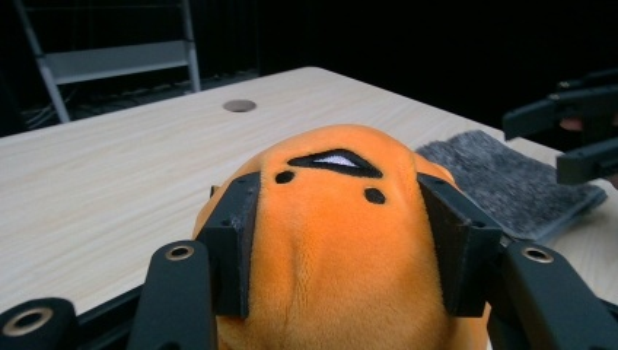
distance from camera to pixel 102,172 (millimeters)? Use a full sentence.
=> The estimated depth of pixel 102,172 from the camera is 320 millimeters.
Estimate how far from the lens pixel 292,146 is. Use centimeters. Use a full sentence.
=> Pixel 292,146 is at a depth of 11.6 centimeters.
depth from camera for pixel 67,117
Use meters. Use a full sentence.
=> Pixel 67,117 is at a depth of 1.636 meters.
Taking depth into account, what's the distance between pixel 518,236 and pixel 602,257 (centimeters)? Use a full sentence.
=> Measured point to point, pixel 518,236 and pixel 602,257 are 7.9 centimeters apart.
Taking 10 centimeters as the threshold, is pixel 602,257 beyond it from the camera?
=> Yes
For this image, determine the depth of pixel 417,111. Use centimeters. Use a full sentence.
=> Pixel 417,111 has a depth from the camera of 50.1 centimeters.
